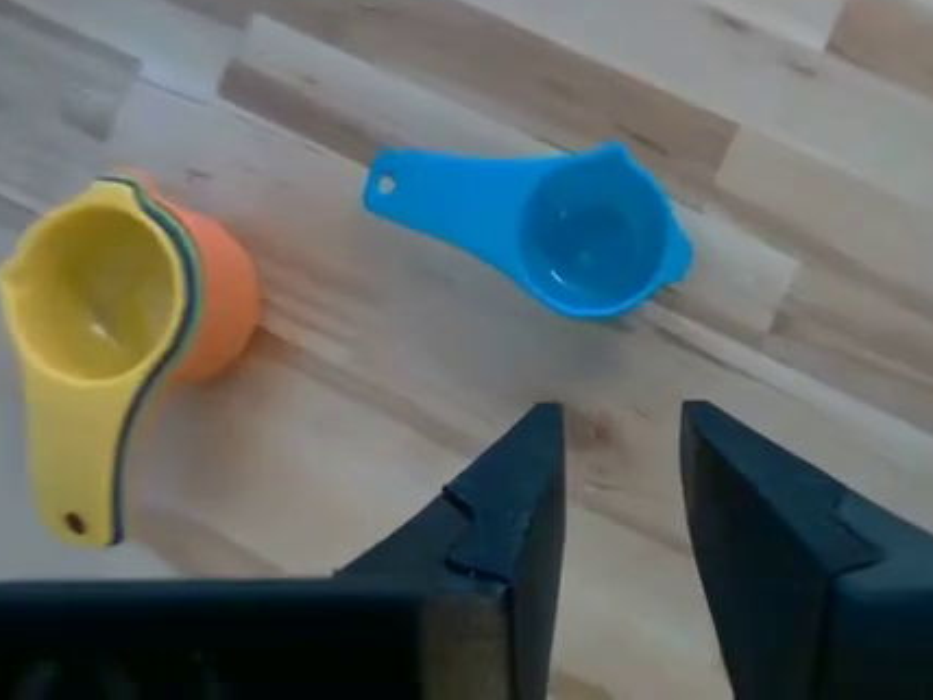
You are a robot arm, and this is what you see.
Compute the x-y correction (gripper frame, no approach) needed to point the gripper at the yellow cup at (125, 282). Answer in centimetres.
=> 19.2 left; 3.5 down
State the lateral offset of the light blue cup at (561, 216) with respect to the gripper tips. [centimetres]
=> 1.2 left
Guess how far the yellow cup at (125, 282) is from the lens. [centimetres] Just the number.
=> 28.9
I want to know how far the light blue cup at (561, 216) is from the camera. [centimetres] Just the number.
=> 29.6
